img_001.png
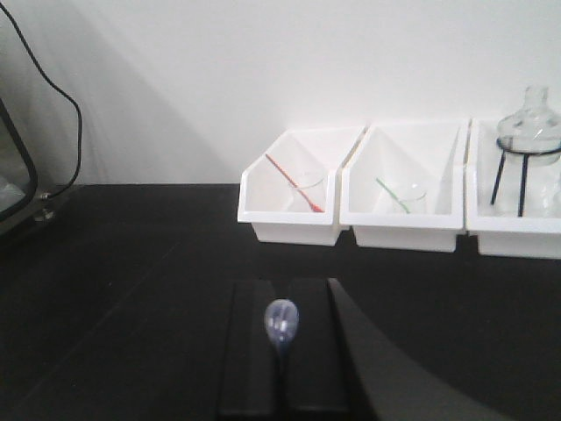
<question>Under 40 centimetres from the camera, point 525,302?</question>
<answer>no</answer>
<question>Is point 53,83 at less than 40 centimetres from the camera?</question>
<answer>no</answer>
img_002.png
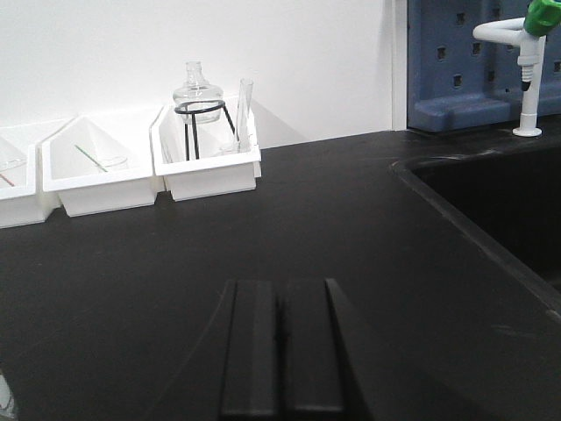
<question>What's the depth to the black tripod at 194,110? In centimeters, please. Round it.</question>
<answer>66 centimetres or so.</answer>
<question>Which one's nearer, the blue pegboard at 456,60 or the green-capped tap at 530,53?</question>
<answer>The green-capped tap.</answer>
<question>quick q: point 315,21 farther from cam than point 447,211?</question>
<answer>yes</answer>
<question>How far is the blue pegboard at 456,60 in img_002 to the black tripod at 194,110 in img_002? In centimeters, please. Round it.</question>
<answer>It's about 51 centimetres.</answer>
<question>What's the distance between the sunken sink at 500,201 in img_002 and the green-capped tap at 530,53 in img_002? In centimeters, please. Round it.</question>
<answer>Straight line: 26 centimetres.</answer>
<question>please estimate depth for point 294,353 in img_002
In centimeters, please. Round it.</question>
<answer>Around 8 centimetres.</answer>
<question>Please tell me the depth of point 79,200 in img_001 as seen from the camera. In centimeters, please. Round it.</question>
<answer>Depth: 104 centimetres.</answer>
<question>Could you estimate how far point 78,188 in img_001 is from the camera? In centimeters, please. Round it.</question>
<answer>112 centimetres from the camera.</answer>
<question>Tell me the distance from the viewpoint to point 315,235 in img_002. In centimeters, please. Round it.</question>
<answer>Its depth is about 52 centimetres.</answer>
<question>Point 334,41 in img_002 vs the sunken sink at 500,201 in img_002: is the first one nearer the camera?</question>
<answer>no</answer>
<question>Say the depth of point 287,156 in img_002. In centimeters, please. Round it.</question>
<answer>Somewhere near 81 centimetres.</answer>
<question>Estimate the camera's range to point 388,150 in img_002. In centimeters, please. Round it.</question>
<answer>78 centimetres, roughly.</answer>
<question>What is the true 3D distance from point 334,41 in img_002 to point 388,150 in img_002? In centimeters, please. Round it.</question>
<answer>It's about 23 centimetres.</answer>
